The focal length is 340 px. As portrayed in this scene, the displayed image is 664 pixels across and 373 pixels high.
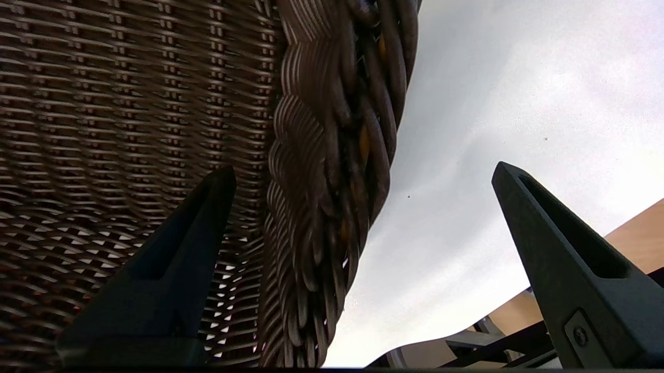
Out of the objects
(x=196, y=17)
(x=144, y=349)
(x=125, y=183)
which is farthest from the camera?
(x=125, y=183)

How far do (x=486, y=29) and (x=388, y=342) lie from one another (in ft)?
0.840

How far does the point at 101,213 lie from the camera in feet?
0.629

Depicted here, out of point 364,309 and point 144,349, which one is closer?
point 144,349

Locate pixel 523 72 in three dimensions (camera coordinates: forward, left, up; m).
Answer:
(0.198, -0.114, 0.069)

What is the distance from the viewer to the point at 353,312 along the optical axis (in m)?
0.286

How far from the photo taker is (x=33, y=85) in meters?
0.160

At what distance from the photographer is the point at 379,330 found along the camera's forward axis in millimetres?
294

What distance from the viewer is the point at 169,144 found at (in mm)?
175

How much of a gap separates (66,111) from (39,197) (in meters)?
0.057

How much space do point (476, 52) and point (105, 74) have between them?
197 mm

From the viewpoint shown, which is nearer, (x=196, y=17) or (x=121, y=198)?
(x=196, y=17)

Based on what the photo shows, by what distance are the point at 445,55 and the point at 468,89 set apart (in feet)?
0.085

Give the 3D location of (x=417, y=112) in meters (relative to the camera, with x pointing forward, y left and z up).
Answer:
(0.209, -0.053, 0.048)

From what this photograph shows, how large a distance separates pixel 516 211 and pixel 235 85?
0.437 ft

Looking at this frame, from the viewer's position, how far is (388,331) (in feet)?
0.962

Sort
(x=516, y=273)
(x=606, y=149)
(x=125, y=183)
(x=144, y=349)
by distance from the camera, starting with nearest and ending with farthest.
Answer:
(x=144, y=349), (x=125, y=183), (x=606, y=149), (x=516, y=273)

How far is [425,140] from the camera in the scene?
0.716ft

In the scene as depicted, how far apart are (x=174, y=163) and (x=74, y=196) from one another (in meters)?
0.062

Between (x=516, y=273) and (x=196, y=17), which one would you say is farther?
(x=516, y=273)

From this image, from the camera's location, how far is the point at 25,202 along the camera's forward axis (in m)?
0.184

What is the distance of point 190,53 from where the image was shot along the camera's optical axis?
0.508 ft

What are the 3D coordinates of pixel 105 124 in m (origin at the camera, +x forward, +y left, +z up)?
(0.169, 0.116, 0.033)
